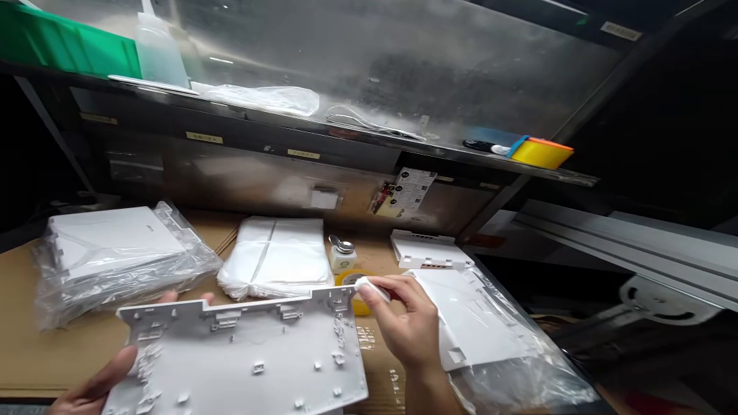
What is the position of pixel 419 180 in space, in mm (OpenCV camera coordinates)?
(134, -92, 598)

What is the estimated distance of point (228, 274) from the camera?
0.369 meters

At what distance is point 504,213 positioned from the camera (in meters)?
0.893

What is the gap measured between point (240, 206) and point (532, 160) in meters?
0.738

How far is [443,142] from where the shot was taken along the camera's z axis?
550 mm

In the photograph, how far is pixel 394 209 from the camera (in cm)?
65.3

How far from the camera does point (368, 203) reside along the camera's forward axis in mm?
648

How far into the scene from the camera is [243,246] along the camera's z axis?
0.451 metres

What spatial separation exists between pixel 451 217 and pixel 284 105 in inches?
24.69

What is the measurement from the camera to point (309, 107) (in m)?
0.377

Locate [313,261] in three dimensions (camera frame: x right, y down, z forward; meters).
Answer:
(-0.128, 0.164, 0.464)

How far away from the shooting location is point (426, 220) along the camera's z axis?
717 mm

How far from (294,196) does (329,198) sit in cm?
12.6

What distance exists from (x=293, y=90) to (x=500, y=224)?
3.027 feet

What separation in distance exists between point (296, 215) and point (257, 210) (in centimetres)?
12.0

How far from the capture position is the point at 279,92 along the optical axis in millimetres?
364

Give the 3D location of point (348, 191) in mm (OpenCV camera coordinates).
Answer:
(-62, -57, 619)

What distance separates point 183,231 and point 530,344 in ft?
2.343
